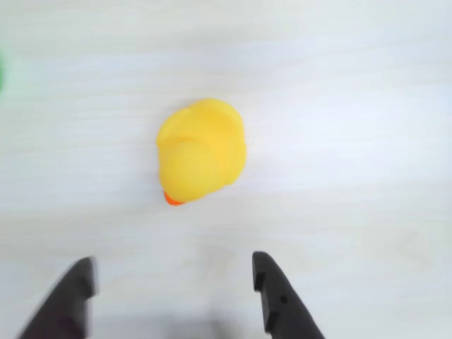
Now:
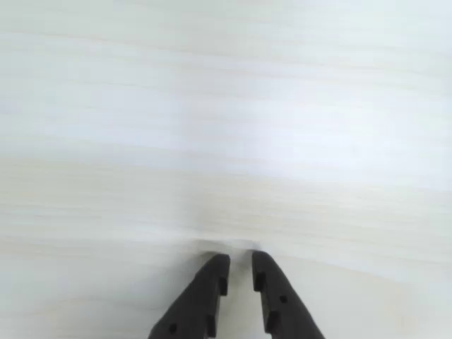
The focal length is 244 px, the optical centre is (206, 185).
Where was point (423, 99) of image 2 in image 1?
[314, 158]
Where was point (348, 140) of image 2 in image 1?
[269, 192]
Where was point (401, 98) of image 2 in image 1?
[299, 160]
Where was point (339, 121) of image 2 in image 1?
[261, 181]
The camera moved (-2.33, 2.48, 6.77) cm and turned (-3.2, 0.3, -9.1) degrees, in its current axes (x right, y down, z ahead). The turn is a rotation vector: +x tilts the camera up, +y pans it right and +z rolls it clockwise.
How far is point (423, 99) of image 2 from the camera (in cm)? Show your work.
Match in image 1: (314, 158)
Lens distortion: small
Corrected for the turn = (314, 158) rotated by (3.2, -0.3, 9.1) degrees = (317, 162)
Shift in x = 317 - 423 = -106 px
Pixels from centre = 317 - 206 = 111 px
Depth = (focal length · move right - pixels from centre · move ahead) / shift = (244 · (-2.33) - 111 · 6.77) / (-106) = (-568.52 - 751.47) / (-106) = -1319.99 / (-106) = 12.5 cm
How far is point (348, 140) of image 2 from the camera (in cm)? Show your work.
Match in image 1: (269, 192)
Lens distortion: small
Corrected for the turn = (269, 192) rotated by (3.2, -0.3, 9.1) degrees = (267, 188)
Shift in x = 267 - 348 = -81 px
Pixels from centre = 267 - 206 = 61 px
Depth = (focal length · move right - pixels from centre · move ahead) / shift = (244 · (-2.33) - 61 · 6.77) / (-81) = (-568.52 - 412.97) / (-81) = -981.49 / (-81) = 12.1 cm
